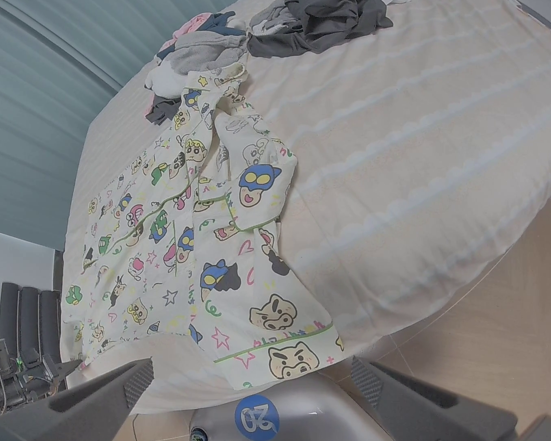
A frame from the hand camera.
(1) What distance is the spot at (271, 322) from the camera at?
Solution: 0.201 meters
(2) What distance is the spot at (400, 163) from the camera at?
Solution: 0.226 meters
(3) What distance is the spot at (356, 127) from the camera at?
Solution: 0.263 meters
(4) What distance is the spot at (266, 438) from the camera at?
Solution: 0.262 meters
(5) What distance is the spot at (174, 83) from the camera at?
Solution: 0.423 meters
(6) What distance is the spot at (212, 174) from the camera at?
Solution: 0.324 meters
